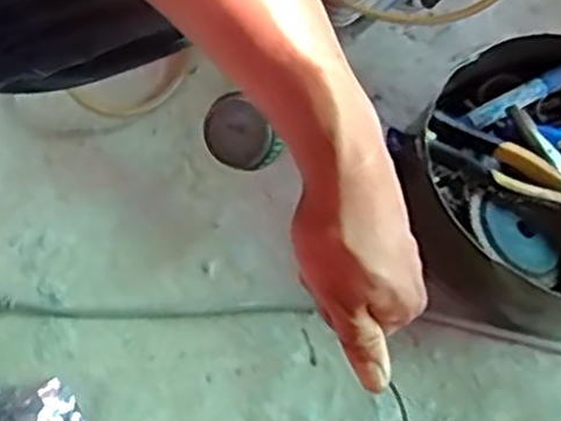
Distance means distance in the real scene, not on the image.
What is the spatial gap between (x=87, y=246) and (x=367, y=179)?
331mm

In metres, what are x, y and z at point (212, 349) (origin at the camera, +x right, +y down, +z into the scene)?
(-0.059, 0.111, 0.642)

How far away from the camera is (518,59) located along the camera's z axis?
0.781m

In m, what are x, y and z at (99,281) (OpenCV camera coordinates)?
(-0.156, 0.061, 0.652)

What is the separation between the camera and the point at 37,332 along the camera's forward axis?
0.625 m

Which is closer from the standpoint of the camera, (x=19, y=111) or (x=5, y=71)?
(x=5, y=71)

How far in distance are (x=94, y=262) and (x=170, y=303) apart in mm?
75

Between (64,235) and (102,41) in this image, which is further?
(64,235)

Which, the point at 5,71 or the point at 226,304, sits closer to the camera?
the point at 5,71

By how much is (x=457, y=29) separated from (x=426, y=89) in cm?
7.0

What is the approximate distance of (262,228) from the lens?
68.8 centimetres

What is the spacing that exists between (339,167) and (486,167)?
0.334 metres

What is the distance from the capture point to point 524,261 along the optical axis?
68.1 centimetres

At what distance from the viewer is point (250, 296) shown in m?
0.664

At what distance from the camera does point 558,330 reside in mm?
687

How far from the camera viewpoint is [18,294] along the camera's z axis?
0.636m

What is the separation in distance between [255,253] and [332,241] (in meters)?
0.267

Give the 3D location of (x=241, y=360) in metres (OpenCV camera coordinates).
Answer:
(-0.036, 0.119, 0.644)

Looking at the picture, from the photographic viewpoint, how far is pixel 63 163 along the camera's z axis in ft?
2.269

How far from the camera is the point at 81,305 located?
2.102 ft

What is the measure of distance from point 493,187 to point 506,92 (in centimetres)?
10.7
